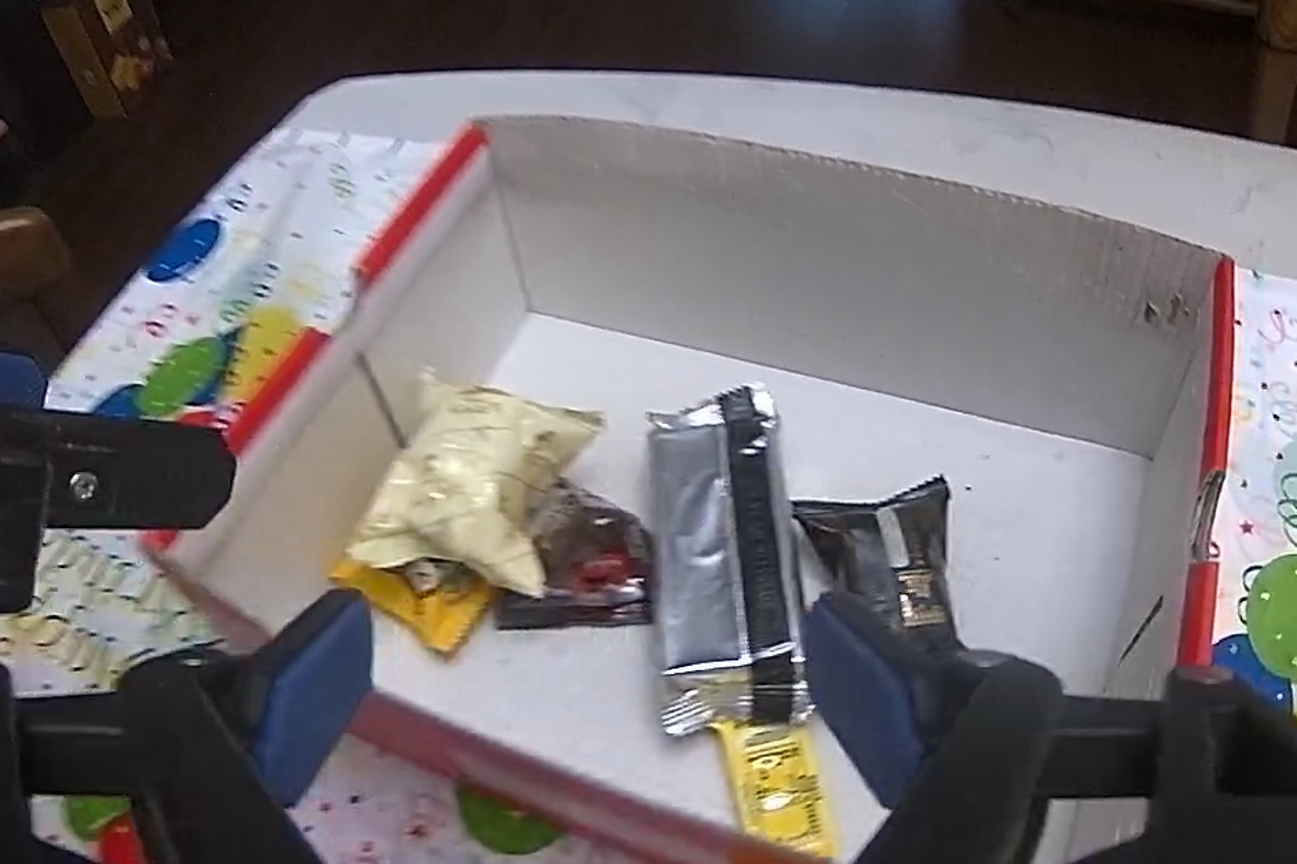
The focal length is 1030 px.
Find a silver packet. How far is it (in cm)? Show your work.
Location: (724, 537)
Edges: (657, 565), (793, 554)
Size in pixels = √((793 - 657)² + (565 - 554)²) = 136 px
Actual size ≈ 4.4 cm
Depth = focal length × actual size / size in pixels = 1030 × 4.4 / 136 = 33.3 cm
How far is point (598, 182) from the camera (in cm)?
38.7
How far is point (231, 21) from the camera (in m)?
2.396
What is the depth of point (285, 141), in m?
0.596
